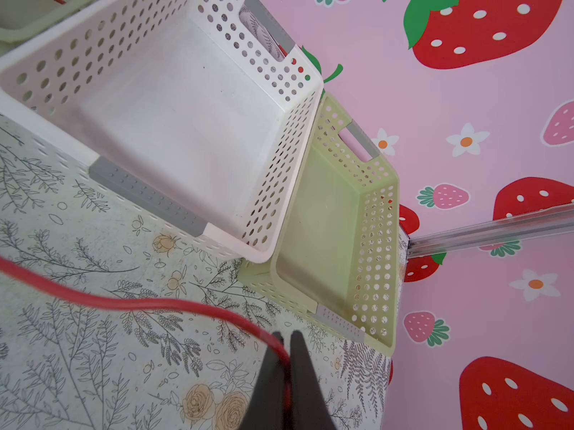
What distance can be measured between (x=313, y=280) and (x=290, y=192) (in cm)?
15.5

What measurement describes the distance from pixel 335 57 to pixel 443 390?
581 mm

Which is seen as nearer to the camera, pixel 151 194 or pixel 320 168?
pixel 151 194

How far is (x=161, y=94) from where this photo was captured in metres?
0.277

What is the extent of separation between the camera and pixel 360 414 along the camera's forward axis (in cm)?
35.1

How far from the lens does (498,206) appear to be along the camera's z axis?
0.497 meters

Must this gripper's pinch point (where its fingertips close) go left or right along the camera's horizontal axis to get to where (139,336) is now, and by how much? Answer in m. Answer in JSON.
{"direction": "left", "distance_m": 0.127}

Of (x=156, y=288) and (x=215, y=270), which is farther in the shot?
(x=215, y=270)

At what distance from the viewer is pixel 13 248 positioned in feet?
0.584

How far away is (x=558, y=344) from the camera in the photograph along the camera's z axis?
34.8 centimetres

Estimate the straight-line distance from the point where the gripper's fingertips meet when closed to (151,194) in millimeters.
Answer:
133

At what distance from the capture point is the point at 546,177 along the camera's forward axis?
0.430 metres

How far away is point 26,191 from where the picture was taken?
0.622 ft

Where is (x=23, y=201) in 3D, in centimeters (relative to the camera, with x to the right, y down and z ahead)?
(-20.4, -1.0, 18.7)

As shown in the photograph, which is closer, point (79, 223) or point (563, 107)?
point (79, 223)

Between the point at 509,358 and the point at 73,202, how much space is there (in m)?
0.590

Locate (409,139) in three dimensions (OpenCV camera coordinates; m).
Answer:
(0.251, -0.147, 0.493)

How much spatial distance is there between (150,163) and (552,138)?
60.1cm

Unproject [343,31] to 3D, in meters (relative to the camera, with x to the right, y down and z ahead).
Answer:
(0.101, -0.310, 0.427)

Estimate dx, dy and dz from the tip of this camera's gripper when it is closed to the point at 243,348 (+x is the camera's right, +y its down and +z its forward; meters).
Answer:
(-0.046, 0.088, 0.172)

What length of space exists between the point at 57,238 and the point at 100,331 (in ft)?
0.257

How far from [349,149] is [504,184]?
31.8 cm

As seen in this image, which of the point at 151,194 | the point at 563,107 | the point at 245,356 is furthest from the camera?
the point at 563,107

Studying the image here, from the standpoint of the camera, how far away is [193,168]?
280 mm

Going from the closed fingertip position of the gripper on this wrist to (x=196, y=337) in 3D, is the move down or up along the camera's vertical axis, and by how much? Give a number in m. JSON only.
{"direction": "down", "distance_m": 0.065}

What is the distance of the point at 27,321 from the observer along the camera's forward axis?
0.174m

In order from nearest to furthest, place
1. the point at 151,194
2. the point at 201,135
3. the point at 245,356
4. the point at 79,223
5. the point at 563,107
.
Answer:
the point at 151,194 < the point at 79,223 < the point at 245,356 < the point at 201,135 < the point at 563,107
